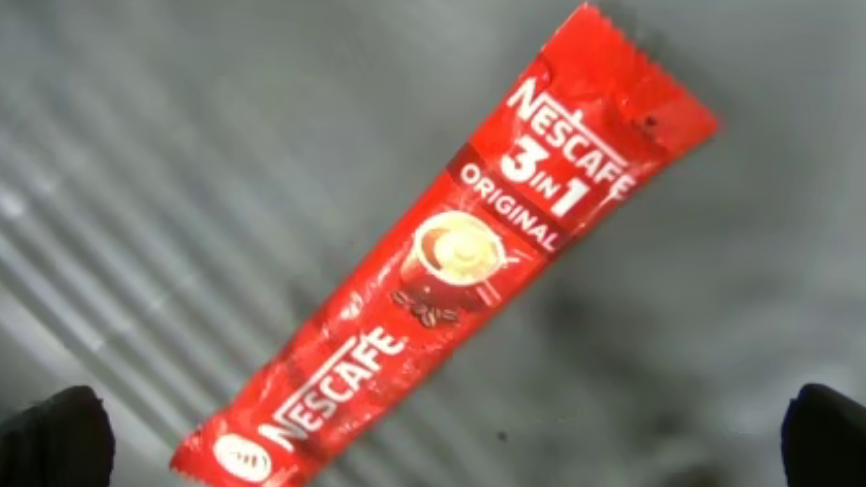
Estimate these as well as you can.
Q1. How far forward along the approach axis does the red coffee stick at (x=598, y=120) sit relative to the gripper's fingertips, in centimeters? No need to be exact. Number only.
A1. 5

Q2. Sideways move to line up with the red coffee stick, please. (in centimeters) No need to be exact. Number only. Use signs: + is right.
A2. +3

